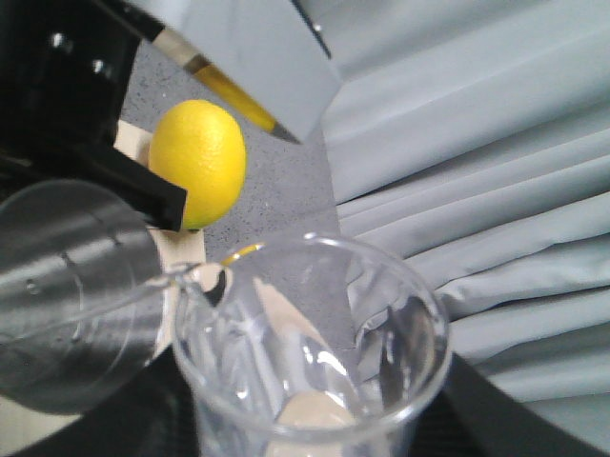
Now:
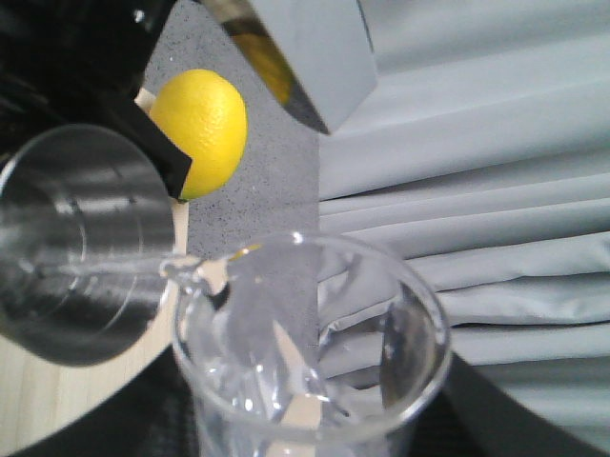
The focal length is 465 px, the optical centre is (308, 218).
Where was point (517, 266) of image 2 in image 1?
[545, 235]
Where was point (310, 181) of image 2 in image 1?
[323, 187]
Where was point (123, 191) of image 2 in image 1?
[106, 235]
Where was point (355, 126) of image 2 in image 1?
[358, 124]
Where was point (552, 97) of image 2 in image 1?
[551, 59]
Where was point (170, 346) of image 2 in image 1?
on the gripper
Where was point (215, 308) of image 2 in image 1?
moved
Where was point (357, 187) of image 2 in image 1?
[371, 184]
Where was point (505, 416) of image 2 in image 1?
on the gripper
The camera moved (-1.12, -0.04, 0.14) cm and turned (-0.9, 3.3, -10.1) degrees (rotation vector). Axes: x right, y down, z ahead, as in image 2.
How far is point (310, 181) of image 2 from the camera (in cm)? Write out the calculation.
In image 1: (323, 187)
Lens distortion: small
Without the rotation = (323, 187) rotated by (0.9, -3.3, 10.1) degrees = (302, 180)
Parallax in x = 302 - 310 = -8 px, too small to triangulate
Depth by eye ~ 65.4 cm
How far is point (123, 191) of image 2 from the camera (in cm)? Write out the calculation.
In image 1: (106, 235)
Lens distortion: small
Without the rotation = (106, 235) rotated by (0.9, -3.3, 10.1) degrees = (74, 189)
Parallax in x = 74 - 123 = -49 px
Pixels from centre = 74 - 308 = -234 px
Depth = (focal length * move right - pixels from centre * move ahead) / parallax = (465 * (-1.12) - (-234) * 0.14) / (-49) = (-520.8 - (-32.76)) / (-49) = -488.04 / (-49) = 10.0 cm
